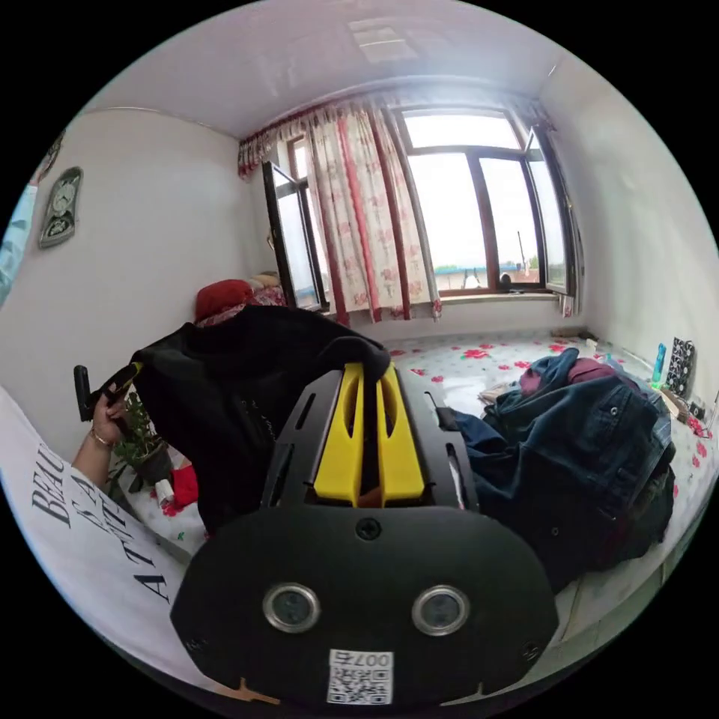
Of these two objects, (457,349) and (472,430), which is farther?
(457,349)

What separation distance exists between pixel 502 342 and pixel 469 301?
487mm

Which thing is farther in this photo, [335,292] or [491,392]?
[335,292]

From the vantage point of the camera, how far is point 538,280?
5.690ft

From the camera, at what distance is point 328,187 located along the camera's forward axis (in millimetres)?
1742

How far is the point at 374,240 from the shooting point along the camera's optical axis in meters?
1.823

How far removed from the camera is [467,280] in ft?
6.404

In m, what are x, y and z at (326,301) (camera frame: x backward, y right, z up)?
(-2.319, -0.374, 0.732)

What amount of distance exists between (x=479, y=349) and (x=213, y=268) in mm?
2515

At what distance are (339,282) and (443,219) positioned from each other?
4.235ft

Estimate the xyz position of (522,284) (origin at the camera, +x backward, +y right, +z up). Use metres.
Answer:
(-1.782, 1.763, 0.873)

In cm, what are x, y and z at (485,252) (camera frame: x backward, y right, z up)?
(-180.0, 132.6, 118.6)

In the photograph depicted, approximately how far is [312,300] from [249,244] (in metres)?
1.030

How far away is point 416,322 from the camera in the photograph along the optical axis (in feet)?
6.470

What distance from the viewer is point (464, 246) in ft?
6.028

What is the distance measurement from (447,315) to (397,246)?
31.57 inches

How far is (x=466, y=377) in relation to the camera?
49.24 inches

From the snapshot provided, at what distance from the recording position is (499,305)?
1.697 meters

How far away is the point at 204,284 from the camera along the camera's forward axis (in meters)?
1.500

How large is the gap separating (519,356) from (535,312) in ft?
2.430

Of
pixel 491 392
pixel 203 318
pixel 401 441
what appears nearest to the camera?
pixel 401 441

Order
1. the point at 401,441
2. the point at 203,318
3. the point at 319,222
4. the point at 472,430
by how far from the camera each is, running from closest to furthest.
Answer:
the point at 401,441 < the point at 472,430 < the point at 203,318 < the point at 319,222

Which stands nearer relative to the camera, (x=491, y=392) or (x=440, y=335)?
(x=491, y=392)
